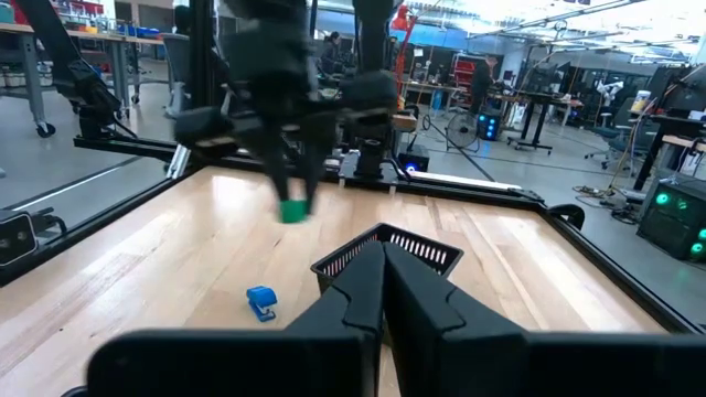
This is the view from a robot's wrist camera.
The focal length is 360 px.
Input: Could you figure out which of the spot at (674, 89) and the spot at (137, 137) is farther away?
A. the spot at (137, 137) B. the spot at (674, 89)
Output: B
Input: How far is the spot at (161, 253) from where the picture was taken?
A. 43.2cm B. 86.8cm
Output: A
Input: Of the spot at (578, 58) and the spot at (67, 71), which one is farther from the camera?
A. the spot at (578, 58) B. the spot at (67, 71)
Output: A
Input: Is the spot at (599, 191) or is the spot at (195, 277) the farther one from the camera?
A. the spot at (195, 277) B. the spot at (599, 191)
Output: B
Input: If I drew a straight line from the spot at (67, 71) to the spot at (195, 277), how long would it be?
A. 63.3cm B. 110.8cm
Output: A
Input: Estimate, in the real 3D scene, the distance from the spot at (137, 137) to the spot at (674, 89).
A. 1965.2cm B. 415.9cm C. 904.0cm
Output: B
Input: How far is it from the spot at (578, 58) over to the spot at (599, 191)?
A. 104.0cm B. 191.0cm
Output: B
